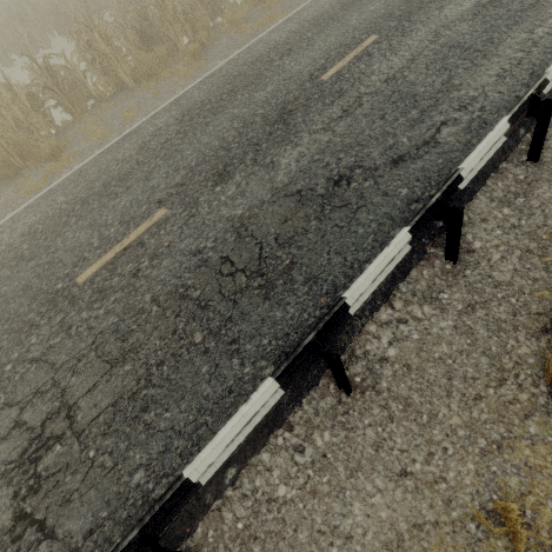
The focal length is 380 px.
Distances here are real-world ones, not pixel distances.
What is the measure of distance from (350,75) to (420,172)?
319 centimetres

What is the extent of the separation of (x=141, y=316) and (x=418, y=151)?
4559 millimetres

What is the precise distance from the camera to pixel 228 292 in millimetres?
4877

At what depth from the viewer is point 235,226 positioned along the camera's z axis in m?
5.57

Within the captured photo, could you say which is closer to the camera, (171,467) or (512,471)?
(512,471)

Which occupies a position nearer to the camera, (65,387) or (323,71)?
(65,387)

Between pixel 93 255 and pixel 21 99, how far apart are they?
6409 mm

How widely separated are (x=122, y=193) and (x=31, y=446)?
4405 mm

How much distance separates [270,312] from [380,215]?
6.45ft

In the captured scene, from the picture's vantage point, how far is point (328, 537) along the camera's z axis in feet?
10.4

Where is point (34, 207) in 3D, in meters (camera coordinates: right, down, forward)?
(-4.95, -1.40, 7.88)

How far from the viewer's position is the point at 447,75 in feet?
21.0

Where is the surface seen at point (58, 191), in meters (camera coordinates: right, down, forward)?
(-4.55, -1.77, 8.02)

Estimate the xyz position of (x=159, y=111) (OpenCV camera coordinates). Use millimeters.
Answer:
(-2762, -3910, 9069)

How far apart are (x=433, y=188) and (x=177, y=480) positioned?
451 centimetres

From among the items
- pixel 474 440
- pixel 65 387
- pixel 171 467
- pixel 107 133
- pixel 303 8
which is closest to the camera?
pixel 474 440

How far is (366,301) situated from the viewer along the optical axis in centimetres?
432

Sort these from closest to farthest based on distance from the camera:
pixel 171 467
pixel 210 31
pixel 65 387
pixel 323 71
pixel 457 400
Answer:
1. pixel 457 400
2. pixel 171 467
3. pixel 65 387
4. pixel 323 71
5. pixel 210 31

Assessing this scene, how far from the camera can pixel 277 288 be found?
4706 mm

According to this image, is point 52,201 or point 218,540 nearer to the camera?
point 218,540

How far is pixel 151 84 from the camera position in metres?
10.6

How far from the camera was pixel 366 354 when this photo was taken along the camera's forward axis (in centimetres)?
404

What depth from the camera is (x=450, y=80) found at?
632 centimetres
